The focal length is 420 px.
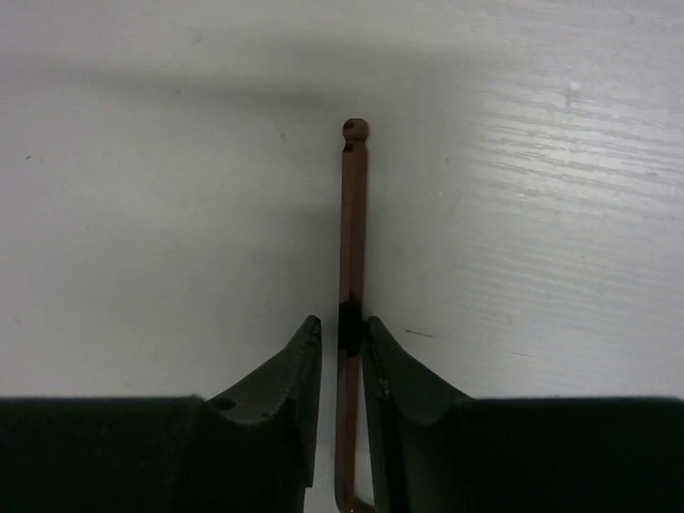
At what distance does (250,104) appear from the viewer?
134 millimetres

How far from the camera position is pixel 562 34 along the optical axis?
0.113 m

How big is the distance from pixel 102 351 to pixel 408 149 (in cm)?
14.8

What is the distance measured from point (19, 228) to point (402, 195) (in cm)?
15.1

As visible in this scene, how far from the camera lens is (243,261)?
149 millimetres

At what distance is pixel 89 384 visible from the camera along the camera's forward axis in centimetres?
18.0

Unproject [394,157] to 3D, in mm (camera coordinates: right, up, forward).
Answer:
(15, 31, 130)

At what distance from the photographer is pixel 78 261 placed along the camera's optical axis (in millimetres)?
163

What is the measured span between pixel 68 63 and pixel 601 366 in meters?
0.205

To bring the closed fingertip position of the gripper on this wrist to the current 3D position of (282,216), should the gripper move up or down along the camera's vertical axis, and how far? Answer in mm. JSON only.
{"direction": "up", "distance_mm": 38}

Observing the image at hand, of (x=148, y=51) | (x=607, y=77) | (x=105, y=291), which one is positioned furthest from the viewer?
(x=105, y=291)

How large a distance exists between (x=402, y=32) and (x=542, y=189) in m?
0.061

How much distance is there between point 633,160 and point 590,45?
34mm

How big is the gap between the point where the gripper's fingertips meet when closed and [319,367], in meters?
0.035

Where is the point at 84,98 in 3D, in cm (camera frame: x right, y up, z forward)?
(-9.1, 5.6, 14.4)

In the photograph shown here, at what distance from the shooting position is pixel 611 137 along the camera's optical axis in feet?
0.384

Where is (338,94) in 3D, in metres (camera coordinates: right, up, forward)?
(-0.003, 0.050, 0.128)

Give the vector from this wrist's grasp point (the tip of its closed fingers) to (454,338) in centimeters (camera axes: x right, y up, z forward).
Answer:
(3.8, -0.3, -0.6)

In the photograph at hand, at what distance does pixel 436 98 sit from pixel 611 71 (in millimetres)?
47

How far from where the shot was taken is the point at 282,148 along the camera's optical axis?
0.446 feet

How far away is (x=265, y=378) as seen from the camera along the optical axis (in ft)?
0.295

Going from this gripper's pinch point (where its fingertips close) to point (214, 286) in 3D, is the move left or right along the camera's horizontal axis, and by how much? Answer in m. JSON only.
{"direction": "left", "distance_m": 0.047}

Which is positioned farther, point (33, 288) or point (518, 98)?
point (33, 288)

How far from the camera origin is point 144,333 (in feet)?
0.546

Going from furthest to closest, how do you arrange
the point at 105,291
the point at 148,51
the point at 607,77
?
the point at 105,291, the point at 148,51, the point at 607,77

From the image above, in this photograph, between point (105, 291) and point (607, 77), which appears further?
point (105, 291)
